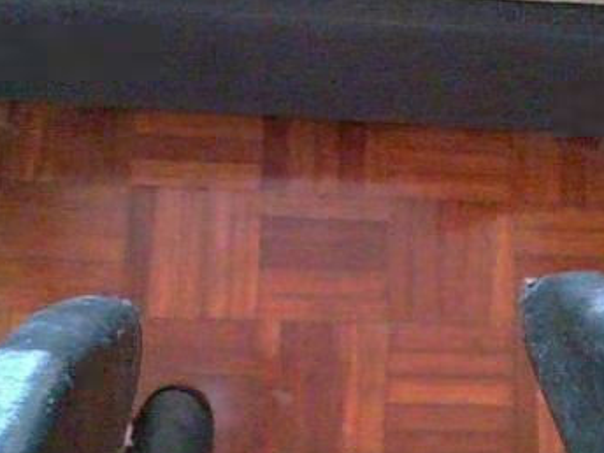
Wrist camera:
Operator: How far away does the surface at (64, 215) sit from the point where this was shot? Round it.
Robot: 69 cm
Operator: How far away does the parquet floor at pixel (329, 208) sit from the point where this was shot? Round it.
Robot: 70 cm
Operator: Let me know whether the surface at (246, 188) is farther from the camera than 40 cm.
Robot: Yes
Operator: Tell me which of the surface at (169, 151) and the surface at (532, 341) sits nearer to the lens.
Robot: The surface at (532, 341)
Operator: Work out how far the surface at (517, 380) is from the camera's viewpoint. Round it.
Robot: 69 cm
